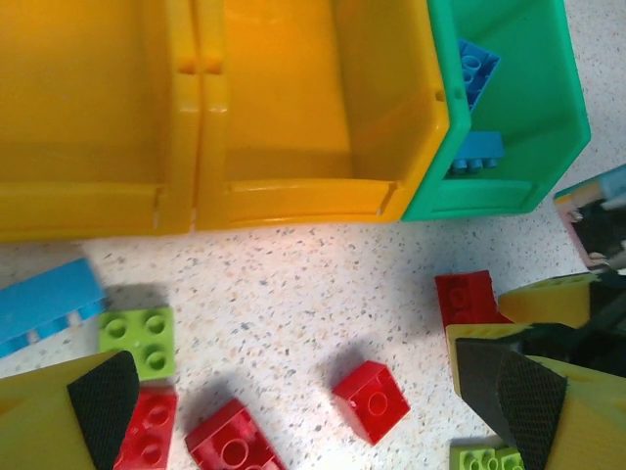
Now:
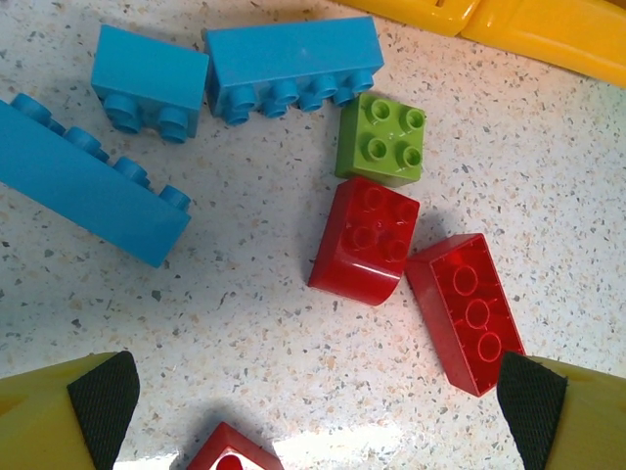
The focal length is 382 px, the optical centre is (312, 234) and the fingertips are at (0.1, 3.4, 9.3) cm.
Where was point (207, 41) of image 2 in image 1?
out of view
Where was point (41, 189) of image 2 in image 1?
out of view
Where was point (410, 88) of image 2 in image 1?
[175, 269]
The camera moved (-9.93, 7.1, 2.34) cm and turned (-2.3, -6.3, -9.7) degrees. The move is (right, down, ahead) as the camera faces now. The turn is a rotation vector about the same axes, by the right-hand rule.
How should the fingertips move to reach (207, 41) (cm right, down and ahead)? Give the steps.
In image 1: out of view, so can't triangulate
Depth by eye ≈ 12.4 cm
Right of the camera = (x − centre x) × depth / focal length = (207 − 312) × 12.4 / 382 = -3.4 cm
Down from the camera = (y − centre y) × depth / focal length = (41 − 234) × 12.4 / 382 = -6.3 cm
Offset = (right, down, depth) − fingertips = (-3.4, -6.3, 12.4) − (0.1, 3.4, 9.3) = (-3.5, -9.7, 3.1) cm
Would closing now pinch that exact spot? no
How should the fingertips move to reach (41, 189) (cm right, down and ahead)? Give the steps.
In image 1: out of view, so can't triangulate
Depth by eye ≈ 10.5 cm
Right of the camera ≈ -7.6 cm
Down from the camera ≈ -1.3 cm
Offset = (right, down, depth) − fingertips = (-7.6, -1.3, 10.5) − (0.1, 3.4, 9.3) = (-7.7, -4.7, 1.2) cm
Would closing now pinch that exact spot? no
